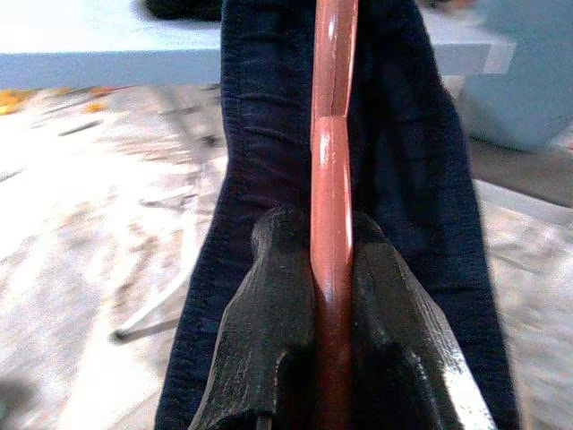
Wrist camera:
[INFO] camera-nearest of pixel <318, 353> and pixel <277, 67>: Pixel <318, 353>
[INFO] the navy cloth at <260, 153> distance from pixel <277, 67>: 0.034 meters
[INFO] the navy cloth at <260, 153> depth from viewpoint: 0.118 meters
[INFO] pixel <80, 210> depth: 1.227 meters
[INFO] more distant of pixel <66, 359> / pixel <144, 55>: Pixel <66, 359>
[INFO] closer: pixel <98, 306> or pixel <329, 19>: Pixel <329, 19>
